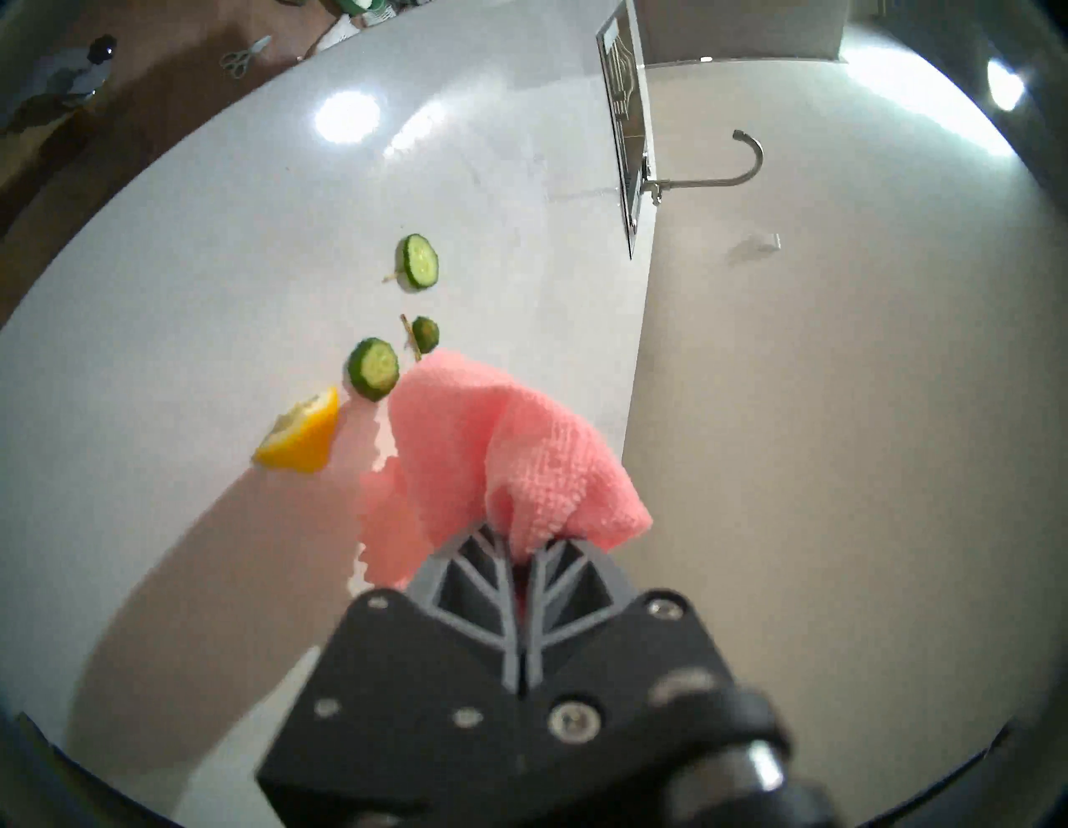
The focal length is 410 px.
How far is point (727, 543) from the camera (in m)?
0.885
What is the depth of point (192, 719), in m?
0.105
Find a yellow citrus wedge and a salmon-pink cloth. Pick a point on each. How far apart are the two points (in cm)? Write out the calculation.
Yellow citrus wedge: pixel (298, 441), depth: about 14.6 cm
Salmon-pink cloth: pixel (487, 450), depth: about 11.8 cm
Offset in the image plane: about 7.4 cm
Depth offset = 14.6 - 11.8 = 2.8 cm
Total distance = sqrt(offset in the image plane^2 + depth offset^2) = sqrt(7.4^2 + 2.8^2) = 7.9 cm
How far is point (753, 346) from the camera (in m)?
1.118
